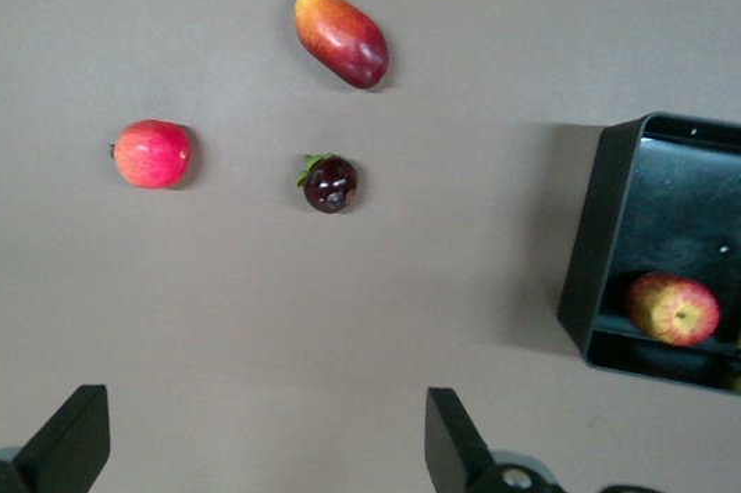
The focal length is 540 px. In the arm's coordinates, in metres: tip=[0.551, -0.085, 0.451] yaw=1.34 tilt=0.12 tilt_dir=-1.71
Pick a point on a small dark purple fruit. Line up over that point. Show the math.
Small dark purple fruit: at (331, 185)
Spot straight below the gripper: (339, 225)
Offset right in the picture ≈ -0.005 m
Offset up in the picture ≈ 0.049 m
Picture right, in the arm's axes = (cos(yaw), sin(yaw)) = (cos(1.34), sin(1.34)) = (0.229, 0.973)
Picture up, in the arm's axes = (-sin(yaw), cos(yaw)) = (-0.973, 0.229)
Move = offset right × picture right + offset up × picture up = -0.005 × (0.229, 0.973) + 0.049 × (-0.973, 0.229) = (-0.049, 0.006) m
New position = tip + move = (0.551, -0.085) + (-0.049, 0.006) = (0.502, -0.079) m
Distance to move = √((-0.049)² + 0.006²) = 0.049 m
Lined up already (within 0.02 m)? 0.049 ≥ 0.02, so no
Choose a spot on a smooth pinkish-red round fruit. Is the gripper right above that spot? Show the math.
Smooth pinkish-red round fruit: at (153, 154)
Spot straight below the gripper: (339, 225)
Offset right in the picture ≈ -0.190 m
Offset up in the picture ≈ 0.084 m
Picture right, in the arm's axes = (cos(yaw), sin(yaw)) = (cos(1.34), sin(1.34)) = (0.229, 0.973)
Picture up, in the arm's axes = (-sin(yaw), cos(yaw)) = (-0.973, 0.229)
Move = offset right × picture right + offset up × picture up = -0.190 × (0.229, 0.973) + 0.084 × (-0.973, 0.229) = (-0.125, -0.166) m
New position = tip + move = (0.551, -0.085) + (-0.125, -0.166) = (0.426, -0.251) m
Distance to move = √((-0.125)² + (-0.166)²) = 0.208 m
Lined up (within 0.02 m)? 0.208 ≥ 0.02, so no
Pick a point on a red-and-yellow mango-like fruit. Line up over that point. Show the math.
Red-and-yellow mango-like fruit: at (341, 35)
Spot straight below the gripper: (339, 225)
Offset right in the picture ≈ 0.007 m
Offset up in the picture ≈ 0.198 m
Picture right, in the arm's axes = (cos(yaw), sin(yaw)) = (cos(1.34), sin(1.34)) = (0.229, 0.973)
Picture up, in the arm's axes = (-sin(yaw), cos(yaw)) = (-0.973, 0.229)
Move = offset right × picture right + offset up × picture up = 0.007 × (0.229, 0.973) + 0.198 × (-0.973, 0.229) = (-0.191, 0.052) m
New position = tip + move = (0.551, -0.085) + (-0.191, 0.052) = (0.360, -0.033) m
Distance to move = √((-0.191)² + 0.052²) = 0.198 m
Lined up already (within 0.02 m)? 0.198 ≥ 0.02, so no
